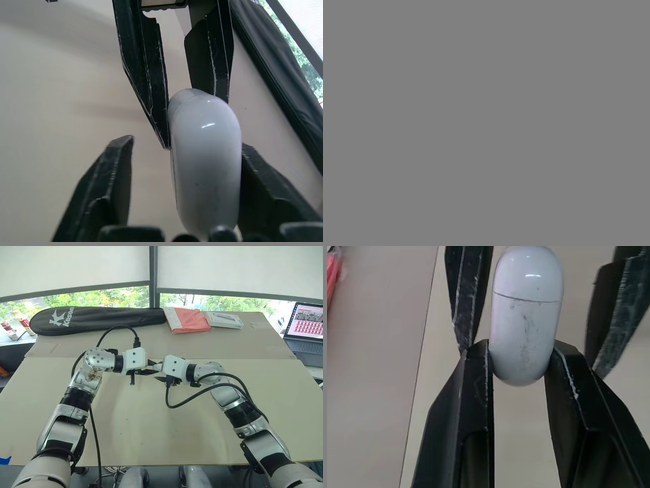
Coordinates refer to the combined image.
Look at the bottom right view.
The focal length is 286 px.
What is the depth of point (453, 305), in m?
0.101
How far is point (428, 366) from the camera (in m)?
0.238
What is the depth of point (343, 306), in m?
0.353
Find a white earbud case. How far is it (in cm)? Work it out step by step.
Position in the image: (525, 320)
Opposite edges: (491, 311), (558, 316)
Size in pixels = sqrt((558 - 491)^2 + (316 - 311)^2) = 67 px
Real size ≈ 1.9 cm
Distance from the camera = focal length * real size / size in pixels = 286 * 1.9 / 67 = 8.1 cm
